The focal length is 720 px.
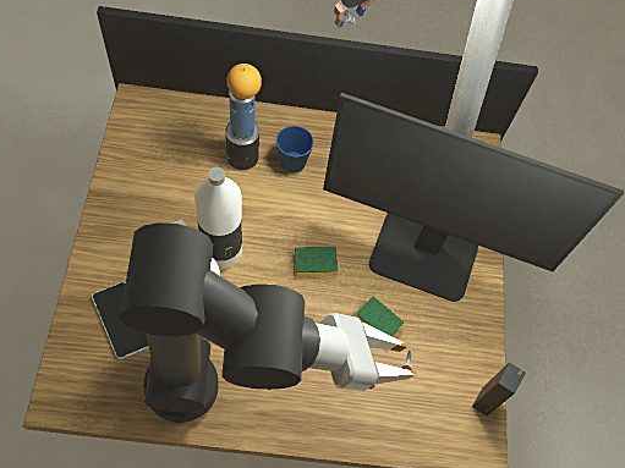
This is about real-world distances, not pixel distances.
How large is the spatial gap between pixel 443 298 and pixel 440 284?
32mm

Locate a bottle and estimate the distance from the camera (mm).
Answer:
(220, 216), 1358 mm

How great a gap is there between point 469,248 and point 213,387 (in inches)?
25.45

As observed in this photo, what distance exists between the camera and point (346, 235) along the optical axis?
1.624m

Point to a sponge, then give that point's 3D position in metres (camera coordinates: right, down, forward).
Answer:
(316, 262), at (0.008, 0.061, 1.555)

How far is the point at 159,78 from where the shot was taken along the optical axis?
1.738 meters

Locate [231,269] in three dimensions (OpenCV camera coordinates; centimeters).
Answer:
(-17.4, 7.7, 156.1)

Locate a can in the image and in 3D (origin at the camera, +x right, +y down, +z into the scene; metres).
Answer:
(242, 149), at (-0.154, -0.186, 1.603)

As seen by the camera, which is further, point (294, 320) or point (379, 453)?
point (379, 453)

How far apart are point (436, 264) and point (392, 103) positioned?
41.1cm

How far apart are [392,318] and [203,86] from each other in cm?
72.3

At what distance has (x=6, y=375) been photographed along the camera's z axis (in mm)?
2338

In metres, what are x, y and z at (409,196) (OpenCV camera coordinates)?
(0.191, -0.075, 1.430)

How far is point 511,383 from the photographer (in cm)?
131.3

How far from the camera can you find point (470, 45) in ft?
4.111

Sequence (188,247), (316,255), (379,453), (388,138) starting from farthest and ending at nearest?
(316,255) → (379,453) → (388,138) → (188,247)

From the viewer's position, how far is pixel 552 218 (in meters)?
1.326

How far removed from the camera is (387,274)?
1575 mm

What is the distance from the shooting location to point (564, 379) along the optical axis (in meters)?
2.486

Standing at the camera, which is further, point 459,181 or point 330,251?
point 330,251
